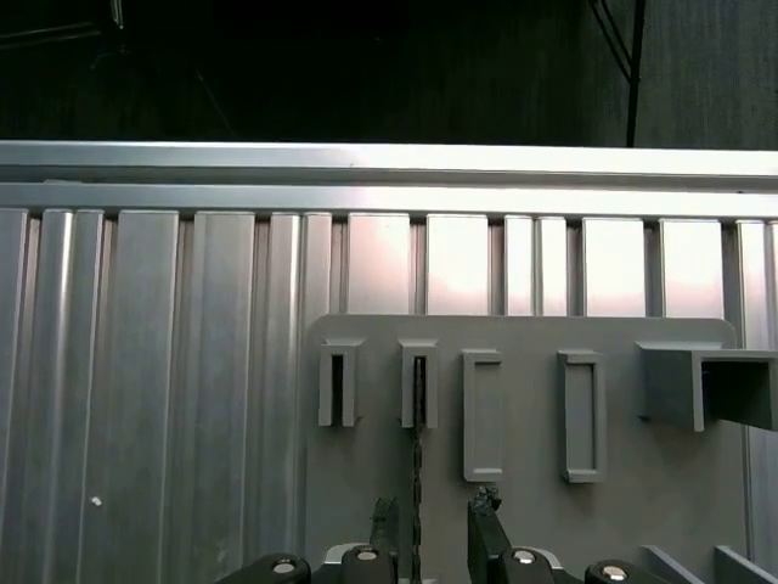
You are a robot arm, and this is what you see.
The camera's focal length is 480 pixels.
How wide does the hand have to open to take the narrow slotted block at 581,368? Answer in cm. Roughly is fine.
2 centimetres
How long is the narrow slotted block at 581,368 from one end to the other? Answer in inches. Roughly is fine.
2 inches
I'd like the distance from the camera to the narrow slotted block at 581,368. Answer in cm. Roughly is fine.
22 centimetres
